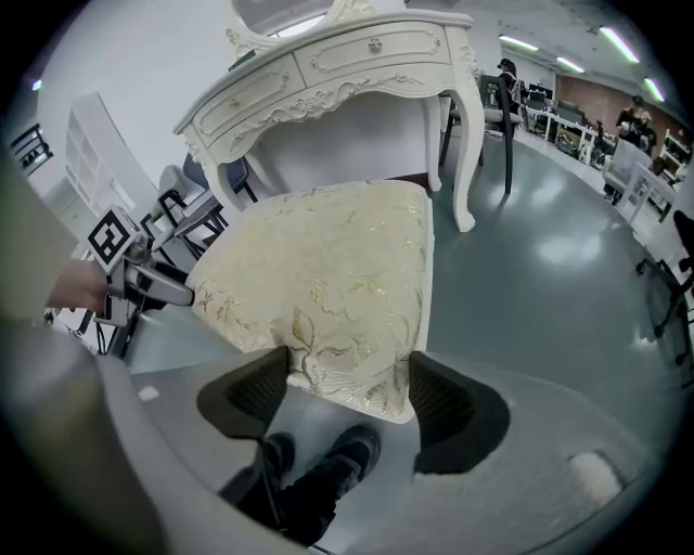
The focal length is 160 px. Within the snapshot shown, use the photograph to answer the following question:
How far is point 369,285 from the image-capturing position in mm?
103

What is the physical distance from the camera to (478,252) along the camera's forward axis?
55.7cm

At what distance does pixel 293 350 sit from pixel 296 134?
1.000 m

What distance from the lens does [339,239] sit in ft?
0.407

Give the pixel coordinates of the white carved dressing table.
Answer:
[348, 66]

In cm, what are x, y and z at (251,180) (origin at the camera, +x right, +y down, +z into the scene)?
(-55.7, -55.3, 79.9)

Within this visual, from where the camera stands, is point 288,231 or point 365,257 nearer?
point 365,257

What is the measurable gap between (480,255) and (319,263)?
2.307 ft

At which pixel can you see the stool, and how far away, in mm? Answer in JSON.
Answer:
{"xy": [326, 282], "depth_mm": 110}

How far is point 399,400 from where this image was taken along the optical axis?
0.074 metres

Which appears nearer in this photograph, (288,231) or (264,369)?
(264,369)

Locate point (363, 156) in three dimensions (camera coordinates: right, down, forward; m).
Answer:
(0.093, -0.653, 0.785)

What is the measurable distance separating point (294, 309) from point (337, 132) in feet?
3.104

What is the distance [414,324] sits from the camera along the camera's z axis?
89 mm

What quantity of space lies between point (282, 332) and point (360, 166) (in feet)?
3.244

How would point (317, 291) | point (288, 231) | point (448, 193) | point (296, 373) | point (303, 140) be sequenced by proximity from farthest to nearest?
1. point (448, 193)
2. point (303, 140)
3. point (288, 231)
4. point (317, 291)
5. point (296, 373)

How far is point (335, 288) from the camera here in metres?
0.106

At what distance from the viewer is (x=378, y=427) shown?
13.72 inches

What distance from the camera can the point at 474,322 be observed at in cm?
43.3
